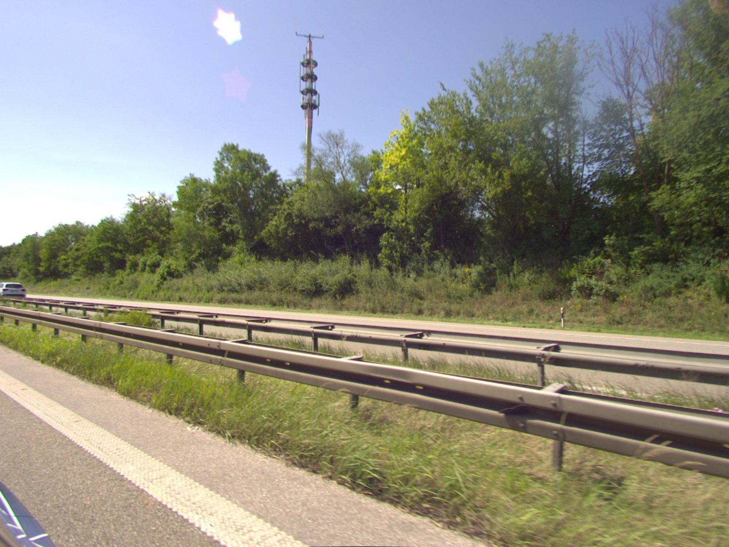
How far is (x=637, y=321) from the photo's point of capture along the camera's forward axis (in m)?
21.9

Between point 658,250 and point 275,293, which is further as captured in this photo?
point 275,293

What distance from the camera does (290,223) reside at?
43605 millimetres

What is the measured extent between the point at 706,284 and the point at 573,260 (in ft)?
23.2

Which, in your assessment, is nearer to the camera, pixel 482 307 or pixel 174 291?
pixel 482 307

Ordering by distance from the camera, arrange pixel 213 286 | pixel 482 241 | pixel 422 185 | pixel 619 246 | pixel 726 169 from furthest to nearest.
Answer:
pixel 213 286, pixel 422 185, pixel 482 241, pixel 619 246, pixel 726 169

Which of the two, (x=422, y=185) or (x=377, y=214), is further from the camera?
(x=377, y=214)

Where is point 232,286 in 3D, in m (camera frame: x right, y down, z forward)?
(-13.34, 1.26, 45.63)

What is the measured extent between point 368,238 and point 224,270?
18.2 m

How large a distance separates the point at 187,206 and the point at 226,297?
1980 centimetres

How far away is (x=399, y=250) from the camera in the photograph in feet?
118

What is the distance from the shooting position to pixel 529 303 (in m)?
26.4

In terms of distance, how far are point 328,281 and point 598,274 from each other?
19586mm

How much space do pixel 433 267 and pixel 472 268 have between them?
117 inches

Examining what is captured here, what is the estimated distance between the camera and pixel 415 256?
34.9m

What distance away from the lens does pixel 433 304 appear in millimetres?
29974

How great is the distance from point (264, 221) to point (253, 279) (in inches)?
367

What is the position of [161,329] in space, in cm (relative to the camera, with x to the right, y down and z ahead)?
(-555, 147, 1239)

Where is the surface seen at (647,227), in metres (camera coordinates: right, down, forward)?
(17.16, -2.70, 27.72)

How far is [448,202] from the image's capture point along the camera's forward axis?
34.1 m

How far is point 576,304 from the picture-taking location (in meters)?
24.6

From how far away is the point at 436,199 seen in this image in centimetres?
3195

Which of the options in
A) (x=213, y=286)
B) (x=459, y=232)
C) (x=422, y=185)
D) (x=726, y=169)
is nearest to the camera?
(x=726, y=169)
